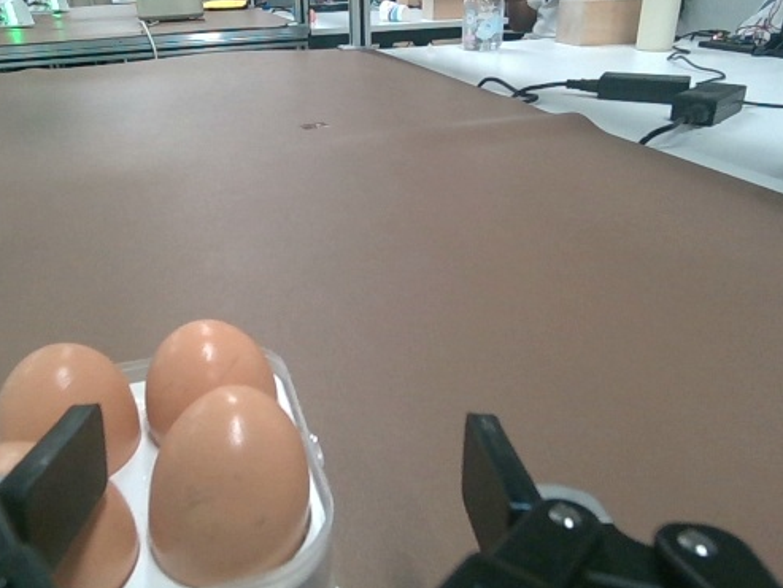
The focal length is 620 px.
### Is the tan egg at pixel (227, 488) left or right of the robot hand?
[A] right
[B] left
B

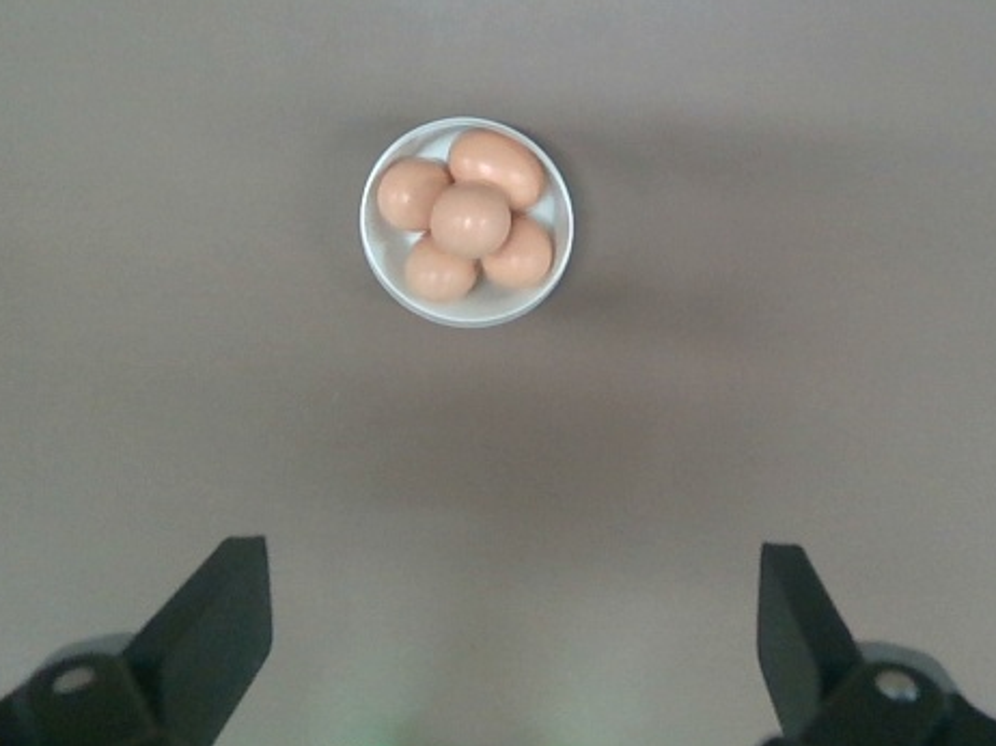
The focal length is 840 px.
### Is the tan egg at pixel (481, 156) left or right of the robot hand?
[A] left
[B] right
A

